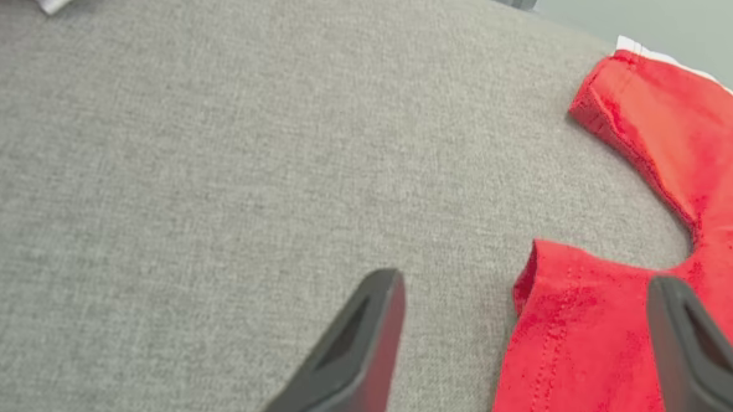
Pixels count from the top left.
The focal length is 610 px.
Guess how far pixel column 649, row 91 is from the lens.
30.5cm
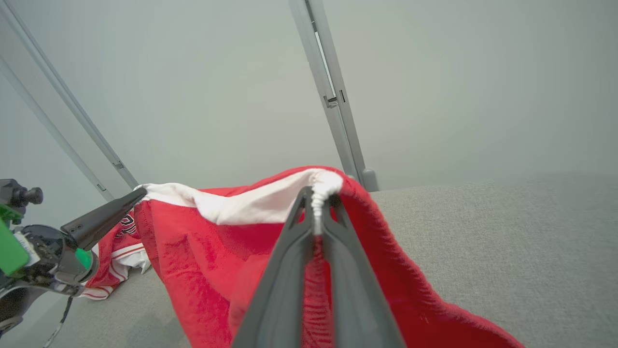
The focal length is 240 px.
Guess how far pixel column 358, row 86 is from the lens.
61.7cm
